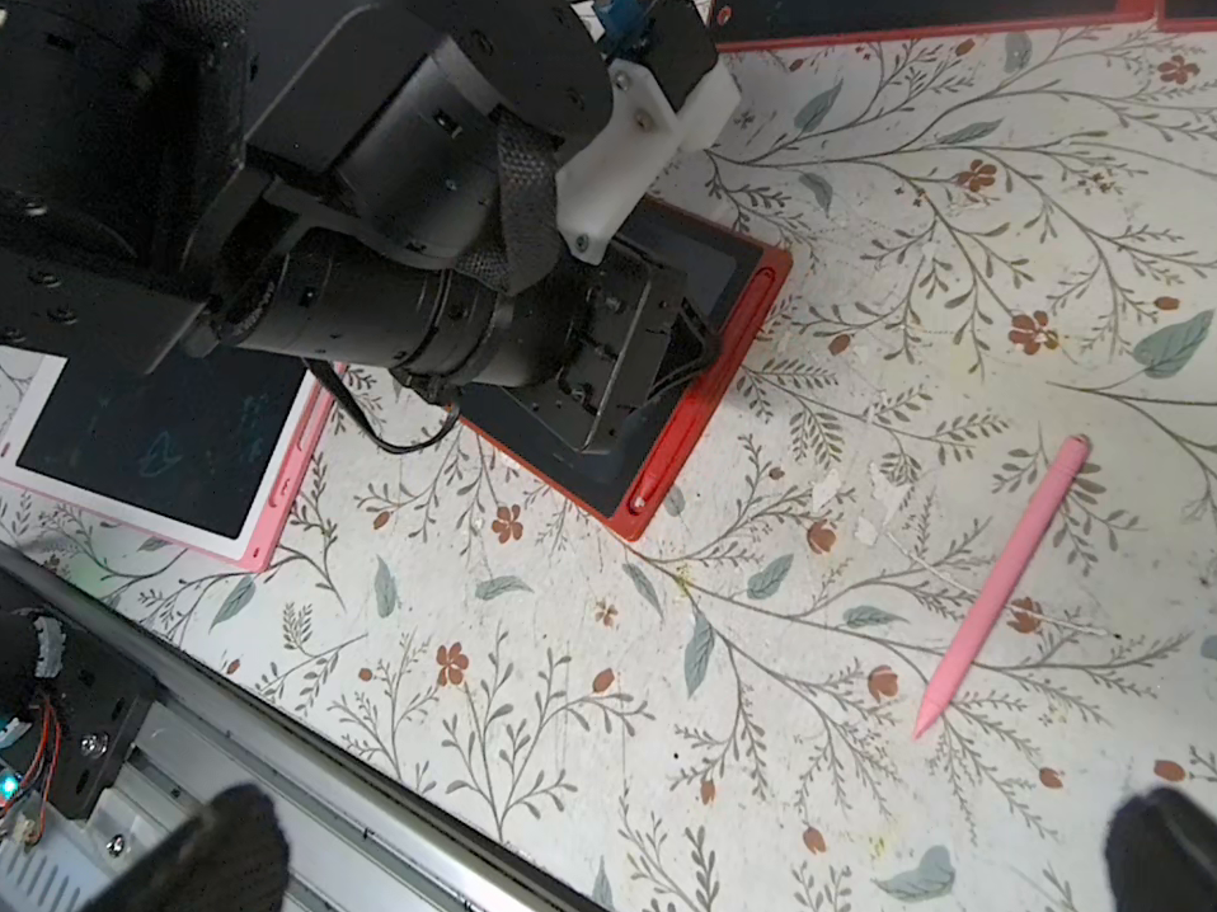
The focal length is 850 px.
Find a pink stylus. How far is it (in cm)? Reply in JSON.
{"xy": [1039, 515], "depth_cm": 31.9}
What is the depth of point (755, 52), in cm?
45.5
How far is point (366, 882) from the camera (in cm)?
37.0
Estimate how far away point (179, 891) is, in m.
0.077
